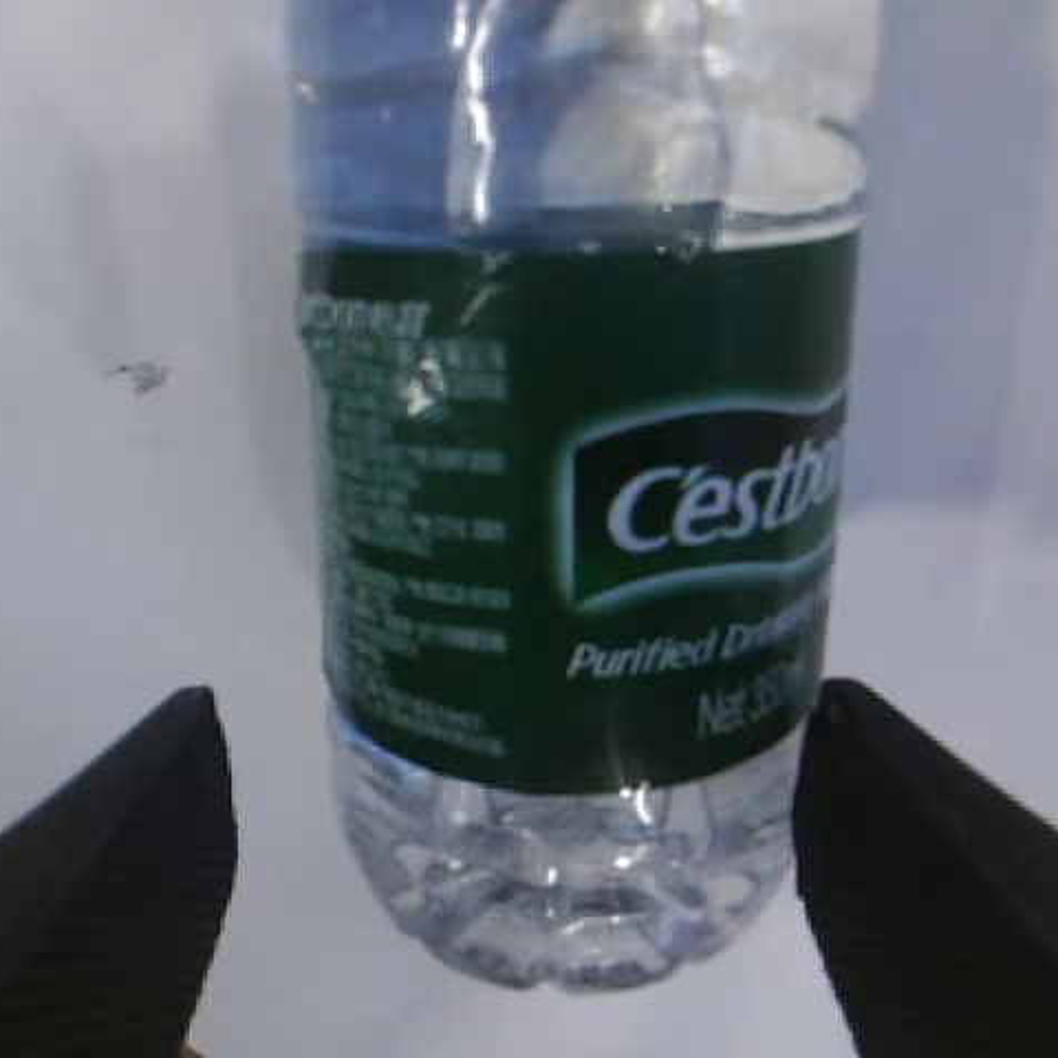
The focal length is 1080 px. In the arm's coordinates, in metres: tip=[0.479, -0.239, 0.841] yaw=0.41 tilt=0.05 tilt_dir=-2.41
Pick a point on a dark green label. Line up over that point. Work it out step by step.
Dark green label: at (580, 450)
Going straight down, the gripper lands at: (507, 713)
Offset right in the image ~ 0.007 m
Offset up in the image ~ 0.036 m
Image right, in the arm's axes = (cos(yaw), sin(yaw)) = (cos(0.41), sin(0.41)) = (0.917, 0.399)
Image up, in the arm's axes = (-sin(yaw), cos(yaw)) = (-0.399, 0.917)
Move = offset right * image right + offset up * image up = 0.007 * (0.917, 0.399) + 0.036 * (-0.399, 0.917) = (-0.008, 0.036) m
Goal = tip + move = (0.479, -0.239) + (-0.008, 0.036) = (0.471, -0.203) m
Length of the move = sqrt((-0.008)**2 + 0.036**2) = 0.037 m
Lined up already (within 0.02 m)? 0.037 >= 0.02, so no
